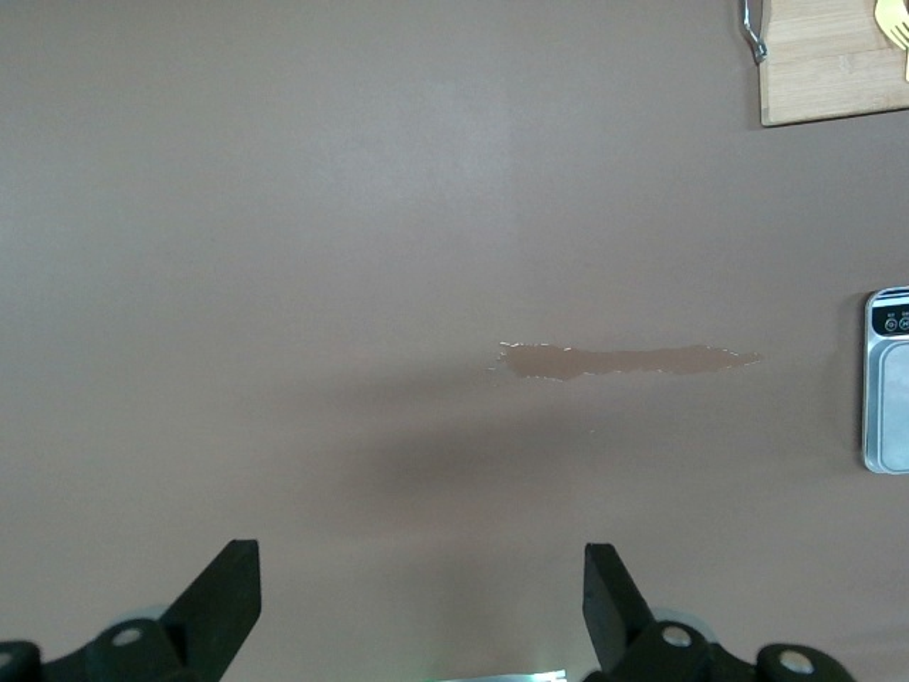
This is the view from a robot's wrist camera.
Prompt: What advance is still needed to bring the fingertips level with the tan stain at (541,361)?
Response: 43.0cm.

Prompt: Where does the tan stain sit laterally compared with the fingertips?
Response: Right by 9.8cm.

